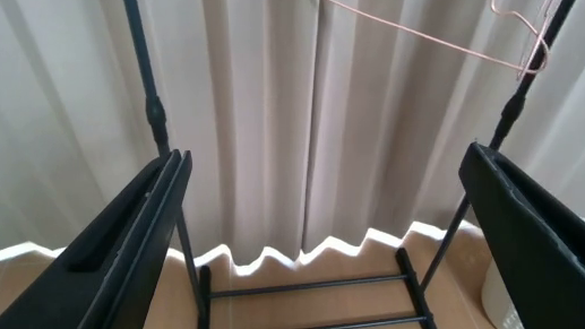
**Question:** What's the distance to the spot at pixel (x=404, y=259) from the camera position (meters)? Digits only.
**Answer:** 1.436

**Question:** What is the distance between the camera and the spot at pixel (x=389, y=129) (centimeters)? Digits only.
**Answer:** 110.2

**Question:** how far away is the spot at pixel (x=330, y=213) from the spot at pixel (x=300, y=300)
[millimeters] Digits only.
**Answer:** 334

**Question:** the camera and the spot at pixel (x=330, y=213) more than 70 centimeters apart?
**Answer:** Yes

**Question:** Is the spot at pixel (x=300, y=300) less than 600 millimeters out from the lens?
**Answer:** No

